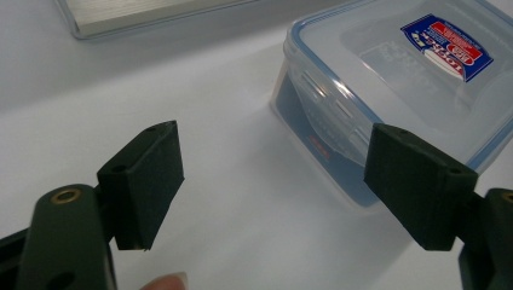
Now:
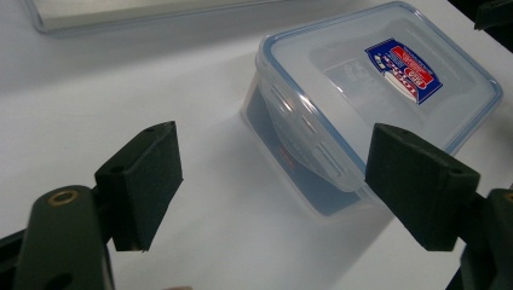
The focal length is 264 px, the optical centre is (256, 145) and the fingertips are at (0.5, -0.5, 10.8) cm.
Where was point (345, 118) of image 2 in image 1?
[383, 101]
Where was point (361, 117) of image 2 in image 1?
[401, 99]
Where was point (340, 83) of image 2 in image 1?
[376, 66]
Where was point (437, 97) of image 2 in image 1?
[487, 73]
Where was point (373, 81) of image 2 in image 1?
[412, 60]
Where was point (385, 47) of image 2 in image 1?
[423, 24]
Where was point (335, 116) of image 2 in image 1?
[373, 99]
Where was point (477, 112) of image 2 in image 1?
out of view
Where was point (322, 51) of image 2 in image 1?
[354, 33]
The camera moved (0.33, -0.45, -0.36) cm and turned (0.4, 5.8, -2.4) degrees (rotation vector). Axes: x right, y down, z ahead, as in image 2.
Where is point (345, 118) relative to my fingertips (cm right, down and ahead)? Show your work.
In image 1: (383, 101)
Lens distortion: small
With the camera's turn undone = (383, 101) rotated by (-0.4, -5.8, 2.4) degrees = (353, 109)
Shift in y = 109 − 118 = -9 px, too small to triangulate
Estimated depth ≈ 14.3 cm
Right of the camera = (x − centre x) × depth ÷ focal length = (345 − 256) × 14.3 ÷ 264 = 4.8 cm
Down from the camera = (y − centre y) × depth ÷ focal length = (118 − 145) × 14.3 ÷ 264 = -1.5 cm
Offset = (right, down, depth) − fingertips = (4.8, -1.5, 14.3) − (0.5, -0.5, 10.8) = (4.3, -1.0, 3.5) cm
Between the fingers? no
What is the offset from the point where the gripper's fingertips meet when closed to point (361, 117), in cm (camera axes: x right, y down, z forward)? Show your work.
In image 1: (401, 99)
Lens distortion: small
With the camera's turn undone = (401, 99) rotated by (-0.4, -5.8, 2.4) degrees = (369, 108)
Shift in y = 108 − 117 = -9 px, too small to triangulate
Estimated depth ≈ 14.7 cm
Right of the camera = (x − centre x) × depth ÷ focal length = (361 − 256) × 14.7 ÷ 264 = 5.8 cm
Down from the camera = (y − centre y) × depth ÷ focal length = (117 − 145) × 14.7 ÷ 264 = -1.6 cm
Offset = (right, down, depth) − fingertips = (5.8, -1.6, 14.7) − (0.5, -0.5, 10.8) = (5.3, -1.1, 3.9) cm
Between the fingers? no
